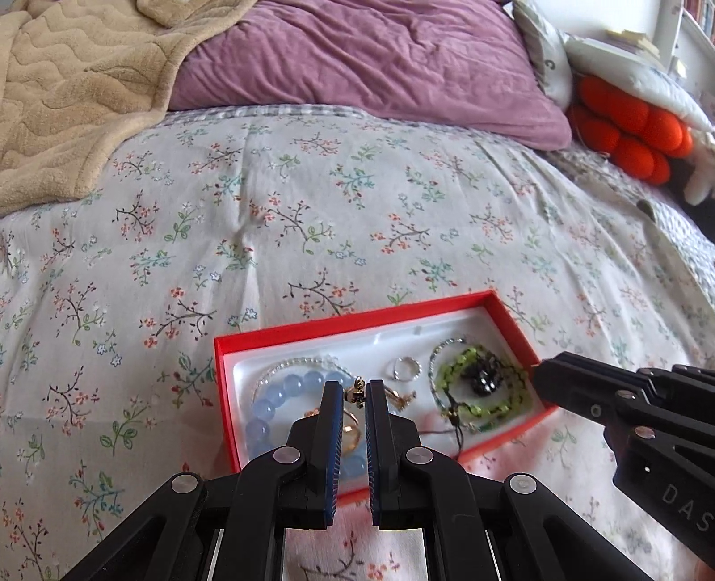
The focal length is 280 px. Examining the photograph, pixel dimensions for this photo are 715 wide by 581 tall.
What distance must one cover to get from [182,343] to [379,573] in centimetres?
19.2

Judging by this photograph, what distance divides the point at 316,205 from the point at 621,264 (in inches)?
15.73

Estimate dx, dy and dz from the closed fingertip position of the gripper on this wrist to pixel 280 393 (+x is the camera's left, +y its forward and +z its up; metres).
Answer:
(0.039, 0.028, -0.012)

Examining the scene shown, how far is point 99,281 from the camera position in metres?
0.222

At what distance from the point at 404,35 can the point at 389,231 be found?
45.2 centimetres

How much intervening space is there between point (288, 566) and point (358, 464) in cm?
7.6

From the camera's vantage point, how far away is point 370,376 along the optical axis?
179 millimetres

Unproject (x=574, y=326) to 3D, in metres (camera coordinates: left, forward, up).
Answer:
(-0.211, 0.266, -0.026)

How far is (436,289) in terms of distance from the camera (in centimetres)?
27.2

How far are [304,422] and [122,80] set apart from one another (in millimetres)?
570

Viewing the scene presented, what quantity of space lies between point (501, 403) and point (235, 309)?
0.192 metres

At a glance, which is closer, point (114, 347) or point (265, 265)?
point (114, 347)

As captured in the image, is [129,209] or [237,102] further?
[237,102]

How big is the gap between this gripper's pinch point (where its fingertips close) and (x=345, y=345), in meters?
0.057

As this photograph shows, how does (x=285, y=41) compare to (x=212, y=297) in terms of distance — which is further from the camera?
(x=285, y=41)

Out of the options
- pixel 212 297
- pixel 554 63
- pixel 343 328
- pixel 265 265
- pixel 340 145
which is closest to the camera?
pixel 343 328

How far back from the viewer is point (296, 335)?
17.6cm

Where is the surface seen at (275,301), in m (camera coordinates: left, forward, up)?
(0.063, 0.242, 0.000)

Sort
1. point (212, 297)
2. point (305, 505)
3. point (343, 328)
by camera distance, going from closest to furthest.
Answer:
point (305, 505) < point (343, 328) < point (212, 297)

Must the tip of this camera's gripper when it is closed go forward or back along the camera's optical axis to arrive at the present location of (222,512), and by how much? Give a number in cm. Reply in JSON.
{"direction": "back", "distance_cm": 6.9}

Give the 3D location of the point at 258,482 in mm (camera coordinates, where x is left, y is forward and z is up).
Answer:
(23, 65, -42)

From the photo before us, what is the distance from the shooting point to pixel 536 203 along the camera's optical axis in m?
0.362

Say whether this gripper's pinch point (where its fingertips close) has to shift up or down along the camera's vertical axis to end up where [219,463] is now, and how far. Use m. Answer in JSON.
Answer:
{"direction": "down", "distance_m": 0.059}

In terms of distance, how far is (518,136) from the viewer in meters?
0.541

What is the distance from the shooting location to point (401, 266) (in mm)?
284

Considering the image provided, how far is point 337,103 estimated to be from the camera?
1.550 ft

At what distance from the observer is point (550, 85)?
523 mm
